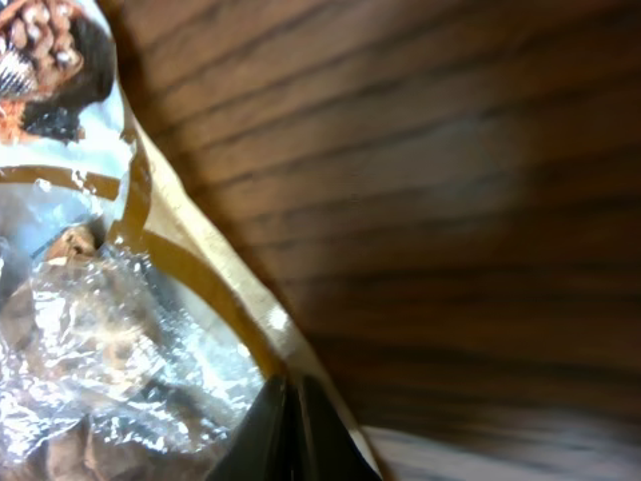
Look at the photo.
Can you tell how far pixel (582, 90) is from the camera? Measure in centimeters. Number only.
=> 5.9
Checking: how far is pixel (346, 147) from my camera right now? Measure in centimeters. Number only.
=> 7.5
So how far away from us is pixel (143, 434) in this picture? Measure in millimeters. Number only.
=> 98
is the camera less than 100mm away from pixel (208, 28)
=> Yes
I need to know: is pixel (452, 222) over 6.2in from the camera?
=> No
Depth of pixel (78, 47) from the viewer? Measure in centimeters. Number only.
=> 8.8
